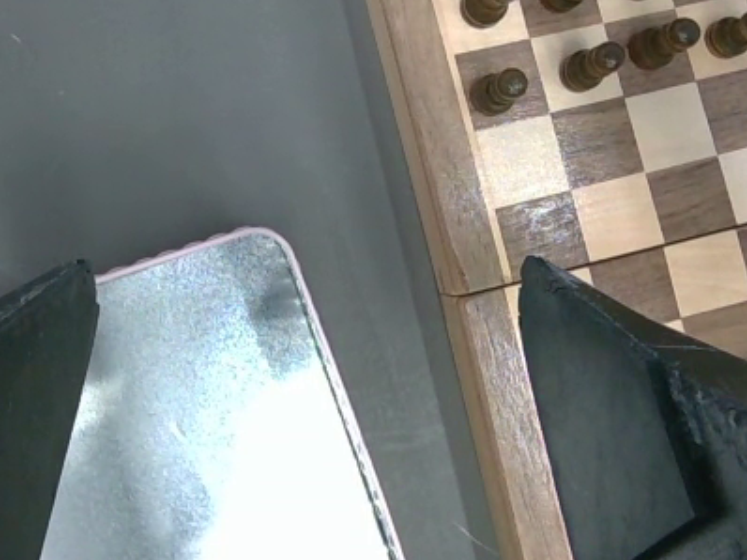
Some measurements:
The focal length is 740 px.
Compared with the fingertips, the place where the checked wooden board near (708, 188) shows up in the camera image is higher.
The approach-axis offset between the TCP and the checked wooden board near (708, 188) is 9.9 cm.
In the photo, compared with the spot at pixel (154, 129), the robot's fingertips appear lower.
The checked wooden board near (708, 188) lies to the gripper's right.
